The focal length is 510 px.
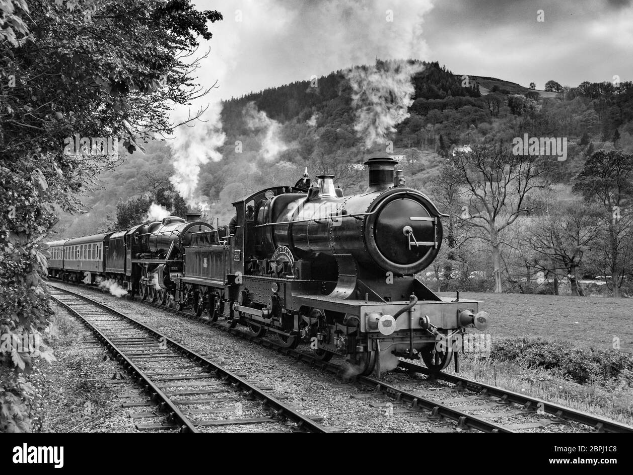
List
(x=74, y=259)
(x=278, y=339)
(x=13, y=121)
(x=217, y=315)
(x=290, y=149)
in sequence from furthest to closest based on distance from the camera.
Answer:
(x=290, y=149), (x=74, y=259), (x=217, y=315), (x=278, y=339), (x=13, y=121)

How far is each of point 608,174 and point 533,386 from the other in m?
25.6

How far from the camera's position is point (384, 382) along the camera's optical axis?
817 cm

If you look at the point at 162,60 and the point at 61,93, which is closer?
the point at 61,93

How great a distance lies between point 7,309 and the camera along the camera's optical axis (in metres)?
4.54

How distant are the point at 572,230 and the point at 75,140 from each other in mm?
27782

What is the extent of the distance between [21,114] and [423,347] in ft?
22.2

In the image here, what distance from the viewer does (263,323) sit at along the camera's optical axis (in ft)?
38.8

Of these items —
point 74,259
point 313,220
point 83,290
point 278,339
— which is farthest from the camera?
point 74,259

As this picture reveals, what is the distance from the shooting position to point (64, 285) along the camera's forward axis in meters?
35.1

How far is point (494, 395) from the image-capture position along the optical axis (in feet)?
24.1

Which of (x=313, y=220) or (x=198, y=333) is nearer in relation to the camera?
(x=313, y=220)

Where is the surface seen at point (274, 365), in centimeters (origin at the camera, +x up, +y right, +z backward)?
(-242, -79, -959)

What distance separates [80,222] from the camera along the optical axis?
249 ft

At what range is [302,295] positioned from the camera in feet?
31.2

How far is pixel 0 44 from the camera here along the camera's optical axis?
516cm

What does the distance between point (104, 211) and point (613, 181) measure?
62672 millimetres

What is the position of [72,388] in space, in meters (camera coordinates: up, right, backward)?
(-2.36, -3.81, -7.92)

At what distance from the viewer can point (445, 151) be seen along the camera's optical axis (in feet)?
181

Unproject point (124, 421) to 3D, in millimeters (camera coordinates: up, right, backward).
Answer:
(-2316, -2425, -6384)

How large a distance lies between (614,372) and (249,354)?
7.10 metres

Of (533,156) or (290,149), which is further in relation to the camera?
(290,149)

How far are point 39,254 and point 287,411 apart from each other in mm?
3497
